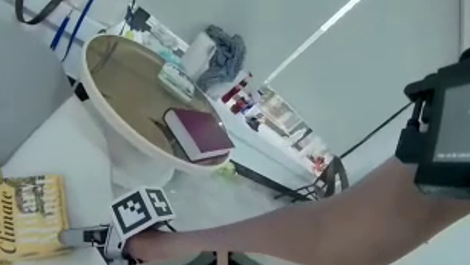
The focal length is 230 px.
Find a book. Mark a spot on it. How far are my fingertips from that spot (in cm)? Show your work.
Where the fingertips would meet: pixel (247, 247), depth ≈ 11.0 cm
Book: pixel (201, 137), depth ≈ 63.8 cm
Forward = object depth − fingertip depth = 63.8 − 11.0 = 52.8 cm
Right of the fingertips ≈ -9.3 cm
Down from the fingertips ≈ -6.6 cm
Distance = √(forward² + right² + down²) = √(52.8² + (-9.3)² + (-6.6)²) = 54.0 cm
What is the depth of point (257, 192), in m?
1.870
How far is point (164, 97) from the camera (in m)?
0.719
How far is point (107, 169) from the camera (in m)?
0.551
